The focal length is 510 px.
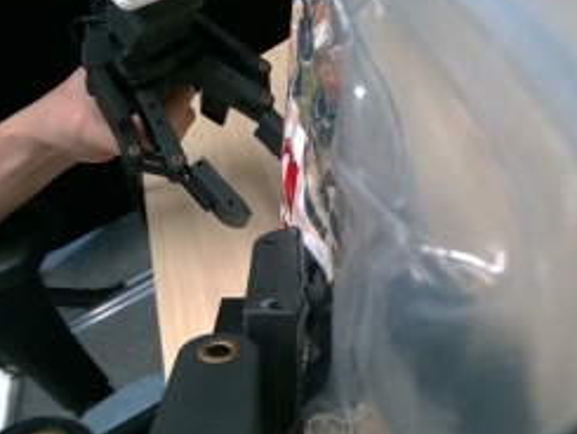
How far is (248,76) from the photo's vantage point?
0.302m

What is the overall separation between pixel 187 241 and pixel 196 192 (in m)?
0.119

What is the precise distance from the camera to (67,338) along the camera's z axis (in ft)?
1.770

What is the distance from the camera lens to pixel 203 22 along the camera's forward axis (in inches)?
11.56

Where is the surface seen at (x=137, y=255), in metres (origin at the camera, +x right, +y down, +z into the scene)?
(-0.437, 0.113, 1.479)

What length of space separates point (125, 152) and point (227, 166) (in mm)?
160

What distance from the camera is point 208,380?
6.7 cm

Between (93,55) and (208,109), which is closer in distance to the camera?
(93,55)

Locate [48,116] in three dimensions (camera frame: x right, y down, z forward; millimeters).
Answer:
(-159, -66, 338)

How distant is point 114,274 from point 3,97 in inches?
27.15

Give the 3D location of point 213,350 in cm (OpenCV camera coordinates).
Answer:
(-1.1, 2.0, 7.5)

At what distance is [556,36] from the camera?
27.3 cm

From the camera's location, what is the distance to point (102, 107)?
0.900 ft

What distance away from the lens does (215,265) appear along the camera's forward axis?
1.143 feet

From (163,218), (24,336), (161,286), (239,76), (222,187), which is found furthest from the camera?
(24,336)

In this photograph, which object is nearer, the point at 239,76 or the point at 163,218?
the point at 239,76

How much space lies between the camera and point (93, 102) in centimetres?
31.5

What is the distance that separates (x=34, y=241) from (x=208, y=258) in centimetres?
17.2

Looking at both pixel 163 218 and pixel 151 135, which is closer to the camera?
pixel 151 135

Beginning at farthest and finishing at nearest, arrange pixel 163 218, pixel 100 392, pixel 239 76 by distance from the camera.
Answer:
pixel 100 392
pixel 163 218
pixel 239 76

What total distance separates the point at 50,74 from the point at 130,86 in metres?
0.734

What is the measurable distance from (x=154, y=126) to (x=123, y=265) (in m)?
1.294

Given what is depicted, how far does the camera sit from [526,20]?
27.7 centimetres
